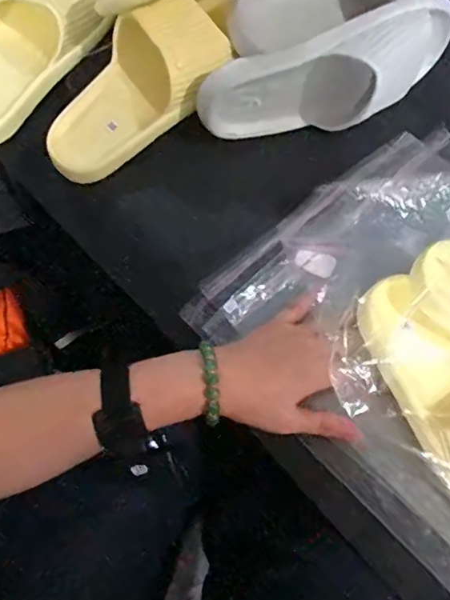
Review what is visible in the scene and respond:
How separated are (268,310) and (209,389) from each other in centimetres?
11.7

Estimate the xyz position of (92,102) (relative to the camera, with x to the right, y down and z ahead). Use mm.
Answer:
(-137, -203, 545)

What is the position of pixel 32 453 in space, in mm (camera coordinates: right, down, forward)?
(-143, 115, 378)

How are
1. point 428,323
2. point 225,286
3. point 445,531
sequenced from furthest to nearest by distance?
1. point 225,286
2. point 428,323
3. point 445,531

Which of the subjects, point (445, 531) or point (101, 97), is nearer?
point (445, 531)

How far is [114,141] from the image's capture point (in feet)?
1.774

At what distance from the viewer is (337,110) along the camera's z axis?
568 millimetres

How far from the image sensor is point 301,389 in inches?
16.14

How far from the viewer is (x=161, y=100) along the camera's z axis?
52.5 centimetres

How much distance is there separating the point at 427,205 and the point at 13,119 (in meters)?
0.438

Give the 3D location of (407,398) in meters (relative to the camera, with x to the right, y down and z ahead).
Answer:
(0.140, 0.075, 0.387)

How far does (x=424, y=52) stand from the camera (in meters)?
0.522

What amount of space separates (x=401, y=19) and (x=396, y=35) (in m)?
0.017

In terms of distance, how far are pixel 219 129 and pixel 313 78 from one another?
0.106m

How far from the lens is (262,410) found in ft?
1.301

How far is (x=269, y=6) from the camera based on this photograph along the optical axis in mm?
533

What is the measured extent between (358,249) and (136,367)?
242 millimetres

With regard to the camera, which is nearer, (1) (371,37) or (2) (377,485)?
(2) (377,485)

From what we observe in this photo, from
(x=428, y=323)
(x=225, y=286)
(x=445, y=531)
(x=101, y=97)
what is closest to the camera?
(x=445, y=531)

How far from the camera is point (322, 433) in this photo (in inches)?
15.77

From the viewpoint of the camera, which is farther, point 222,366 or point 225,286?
point 225,286

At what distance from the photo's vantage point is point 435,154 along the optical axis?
1.688 ft

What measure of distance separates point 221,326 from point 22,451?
0.193 metres
